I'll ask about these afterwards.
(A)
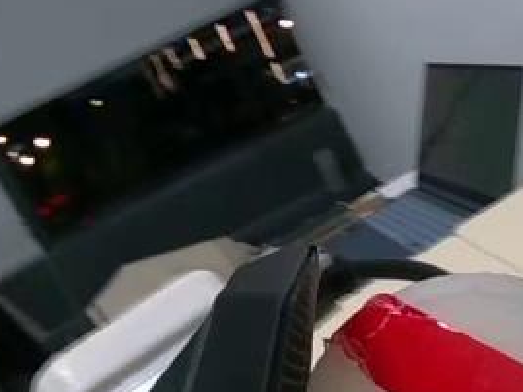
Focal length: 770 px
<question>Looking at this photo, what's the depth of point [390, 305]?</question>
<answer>~89 millimeters</answer>
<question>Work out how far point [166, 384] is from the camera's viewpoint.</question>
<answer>~70 millimeters</answer>
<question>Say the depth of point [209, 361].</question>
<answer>~70 millimeters</answer>
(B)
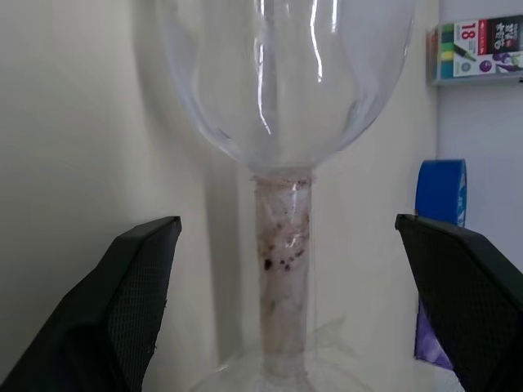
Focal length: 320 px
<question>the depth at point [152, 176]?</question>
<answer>~95 millimeters</answer>
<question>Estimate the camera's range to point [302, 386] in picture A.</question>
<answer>~79 millimeters</answer>
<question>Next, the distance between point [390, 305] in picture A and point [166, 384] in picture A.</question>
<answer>~30 millimeters</answer>
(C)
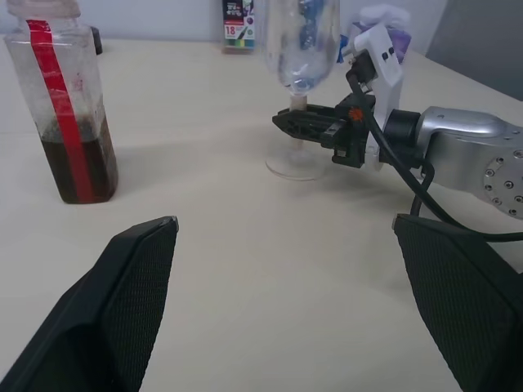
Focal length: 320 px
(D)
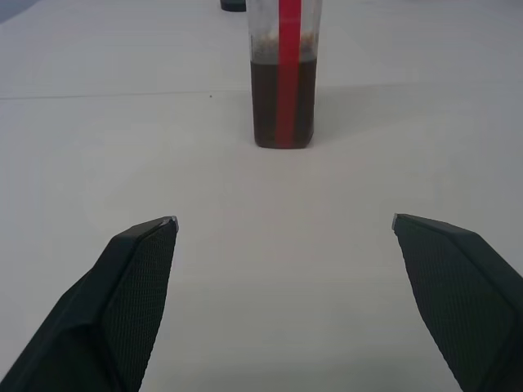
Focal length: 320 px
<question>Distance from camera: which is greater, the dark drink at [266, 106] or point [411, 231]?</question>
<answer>The dark drink at [266, 106]</answer>
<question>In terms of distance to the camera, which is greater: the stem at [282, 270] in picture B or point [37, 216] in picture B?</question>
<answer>The stem at [282, 270] in picture B</answer>
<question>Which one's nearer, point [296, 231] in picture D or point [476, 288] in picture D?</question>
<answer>Point [476, 288] in picture D</answer>
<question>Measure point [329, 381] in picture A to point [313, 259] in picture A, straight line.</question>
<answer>~14 millimeters</answer>
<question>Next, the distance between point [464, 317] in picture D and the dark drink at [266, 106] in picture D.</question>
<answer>~185 millimeters</answer>
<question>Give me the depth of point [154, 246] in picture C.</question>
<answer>~83 millimeters</answer>
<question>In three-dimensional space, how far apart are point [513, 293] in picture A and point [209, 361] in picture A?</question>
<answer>~38 millimeters</answer>
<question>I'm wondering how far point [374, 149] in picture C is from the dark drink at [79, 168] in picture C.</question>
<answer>~245 millimeters</answer>
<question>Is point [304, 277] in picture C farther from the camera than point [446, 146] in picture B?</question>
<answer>No</answer>
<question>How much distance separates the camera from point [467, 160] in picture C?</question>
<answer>~241 millimeters</answer>
